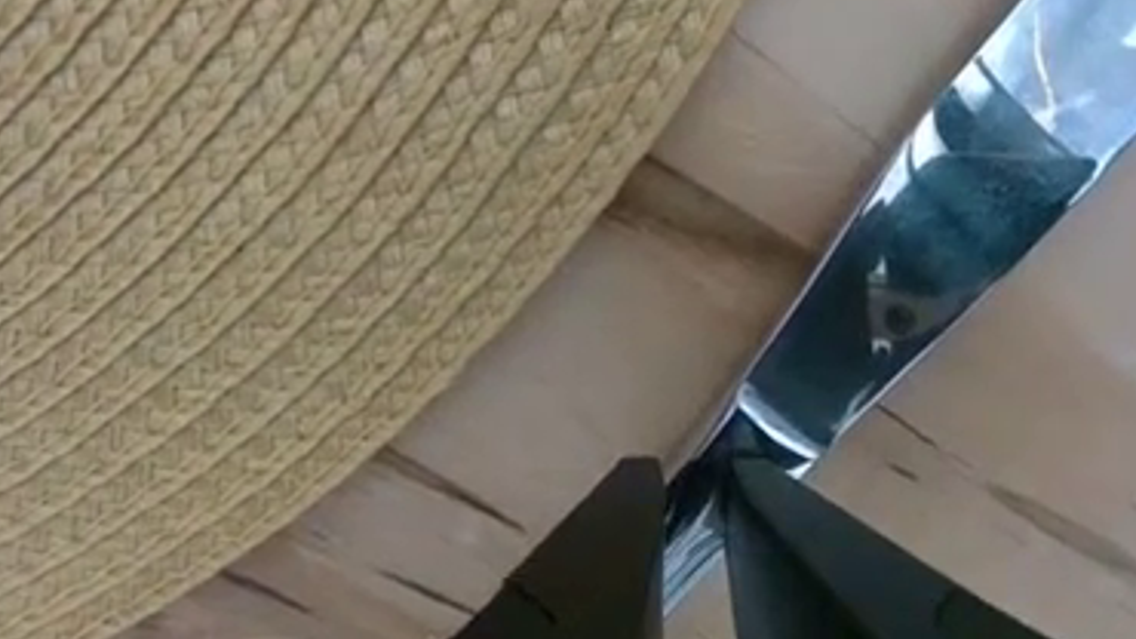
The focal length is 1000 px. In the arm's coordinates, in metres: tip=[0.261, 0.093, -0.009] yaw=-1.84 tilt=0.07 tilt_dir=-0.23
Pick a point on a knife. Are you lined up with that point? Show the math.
Knife: at (1051, 109)
Where the gripper would land: (688, 473)
Gap right in the image: about 0.036 m
Gap up in the image: about 0.041 m
Image right, in the arm's axes = (cos(yaw), sin(yaw)) = (cos(-1.84), sin(-1.84)) = (-0.266, -0.964)
Image up, in the arm's axes = (-sin(yaw), cos(yaw)) = (0.964, -0.266)
Move = gap right * image right + gap up * image up = 0.036 * (-0.266, -0.964) + 0.041 * (0.964, -0.266) = (0.030, -0.046) m
Target = tip + move = (0.261, 0.093) + (0.030, -0.046) = (0.291, 0.047) m
Length of the move = sqrt(0.030^2 + (-0.046)^2) = 0.055 m
Lined up (within 0.02 m)? 0.055 >= 0.02, so no
